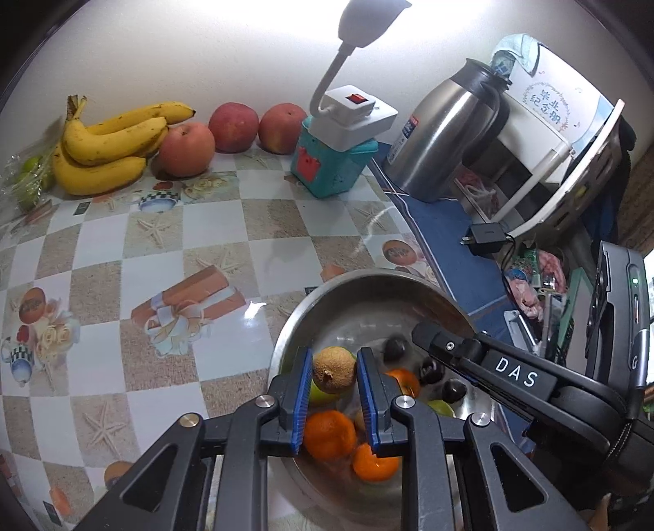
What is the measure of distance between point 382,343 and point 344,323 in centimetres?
4.4

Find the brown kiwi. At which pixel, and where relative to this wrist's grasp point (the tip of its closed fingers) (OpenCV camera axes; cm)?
(332, 370), offset (0.1, 0.6, -1.0)

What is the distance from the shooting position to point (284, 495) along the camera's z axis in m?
0.140

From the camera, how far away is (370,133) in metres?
0.239

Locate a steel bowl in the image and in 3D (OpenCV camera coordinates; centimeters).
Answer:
(328, 294), at (-0.3, 0.6, 20.4)

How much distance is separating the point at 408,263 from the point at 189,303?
9.72 inches

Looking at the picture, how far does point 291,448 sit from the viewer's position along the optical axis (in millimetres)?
65

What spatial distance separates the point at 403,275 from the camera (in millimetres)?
241

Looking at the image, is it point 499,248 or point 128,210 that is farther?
point 499,248

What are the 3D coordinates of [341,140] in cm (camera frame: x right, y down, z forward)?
(1.0, -14.4, 21.6)

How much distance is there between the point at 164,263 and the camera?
19.3cm

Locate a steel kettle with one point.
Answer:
(441, 134)

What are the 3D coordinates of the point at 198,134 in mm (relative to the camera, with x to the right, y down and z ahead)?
(-150, -172, 215)

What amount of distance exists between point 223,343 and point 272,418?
0.425ft

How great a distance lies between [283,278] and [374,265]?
0.106 meters

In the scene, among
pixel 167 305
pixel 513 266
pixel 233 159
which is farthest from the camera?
pixel 513 266

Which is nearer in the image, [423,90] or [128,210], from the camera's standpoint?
[128,210]

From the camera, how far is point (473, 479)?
47mm

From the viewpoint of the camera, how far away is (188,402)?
0.152m

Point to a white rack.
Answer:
[551,143]

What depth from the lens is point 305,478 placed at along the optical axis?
0.128 meters

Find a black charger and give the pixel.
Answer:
(486,237)
